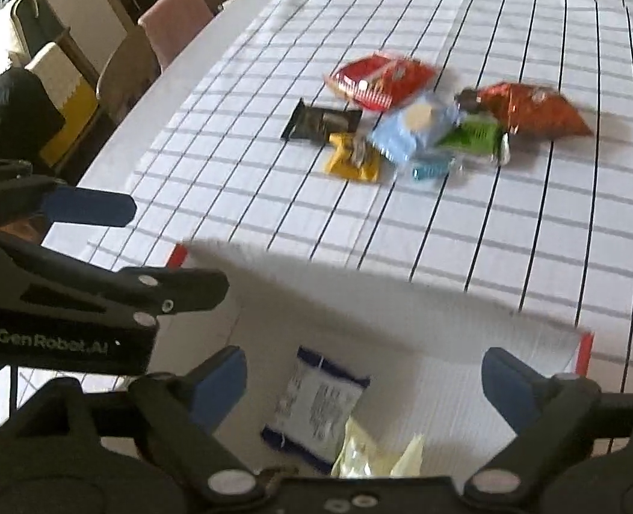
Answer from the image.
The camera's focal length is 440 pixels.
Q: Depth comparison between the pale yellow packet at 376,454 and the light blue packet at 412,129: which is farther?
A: The light blue packet.
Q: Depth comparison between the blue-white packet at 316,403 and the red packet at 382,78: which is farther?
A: The red packet.
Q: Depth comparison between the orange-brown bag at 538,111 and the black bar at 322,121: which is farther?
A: The black bar.
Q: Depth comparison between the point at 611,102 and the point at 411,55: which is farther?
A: The point at 411,55.
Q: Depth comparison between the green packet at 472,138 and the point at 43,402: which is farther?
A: The green packet at 472,138.
